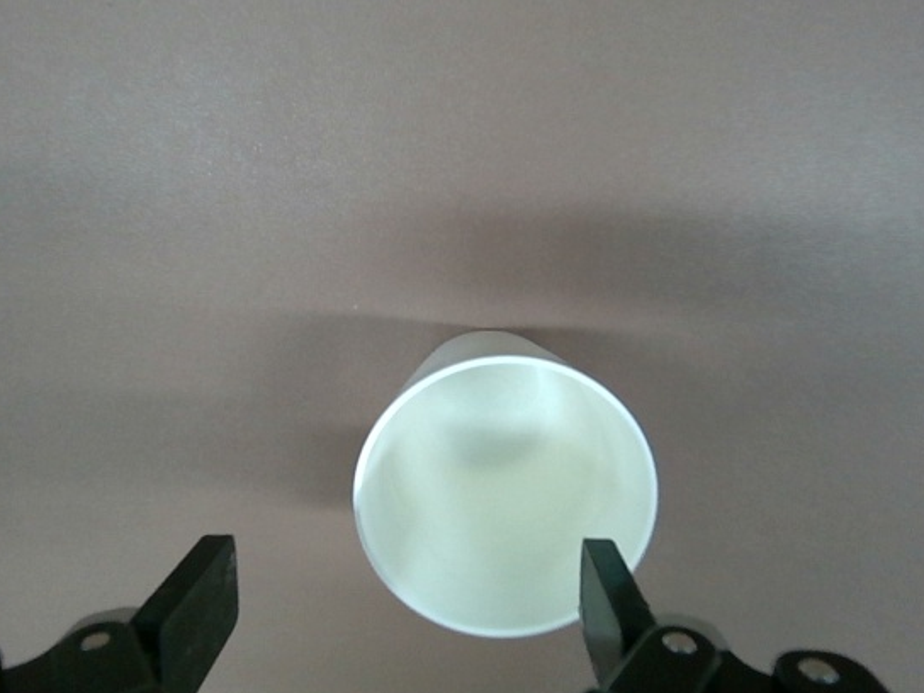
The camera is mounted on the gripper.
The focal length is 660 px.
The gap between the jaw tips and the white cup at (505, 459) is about 3.5 inches.
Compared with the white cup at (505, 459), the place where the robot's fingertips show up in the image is lower.
